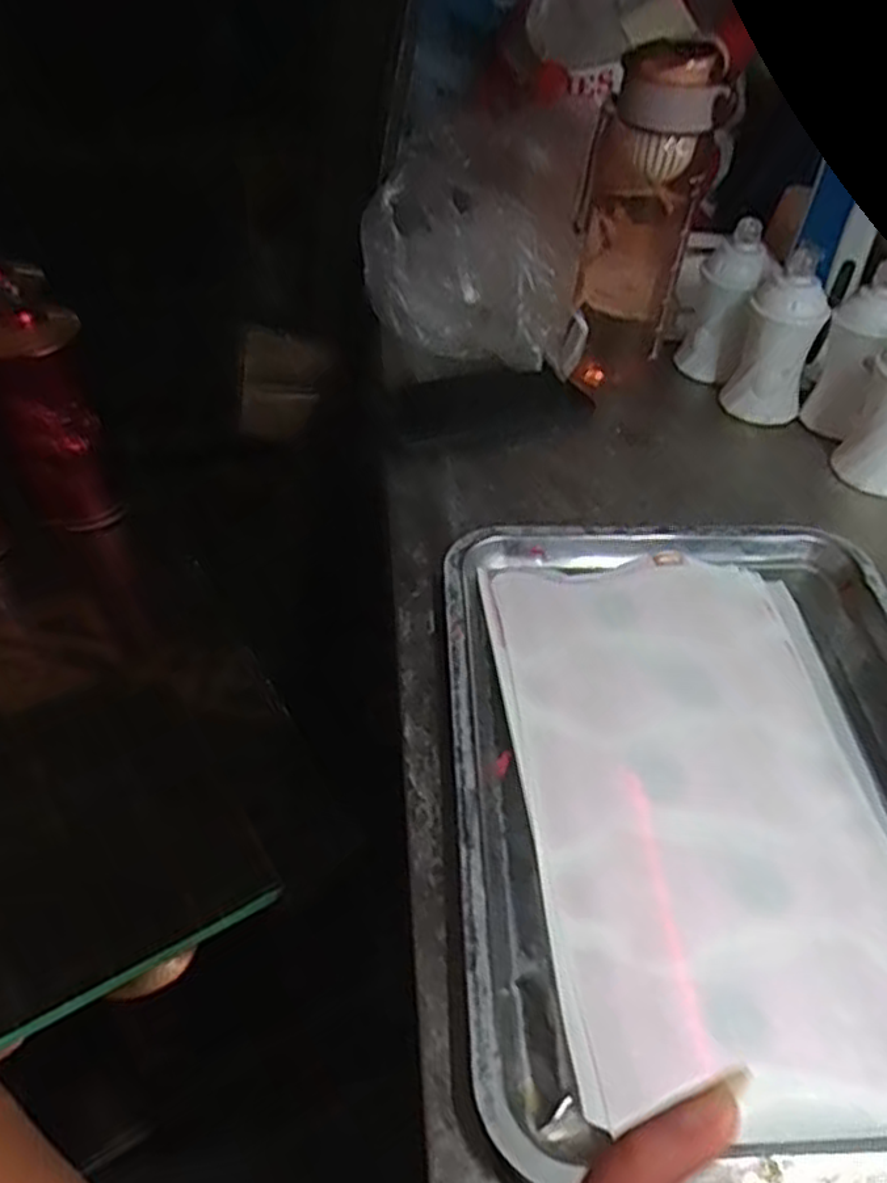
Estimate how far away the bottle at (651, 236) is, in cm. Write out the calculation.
Endpoints: (691, 40), (580, 390)
Actual size ≈ 26.4 cm
Apparent size = √((691 − 580)² + (390 − 40)²) = 367 px
Focal length ≈ 870 px
Distance from the camera = focal length × actual size ÷ apparent size = 870 × 26.4 ÷ 367 = 62.6 cm
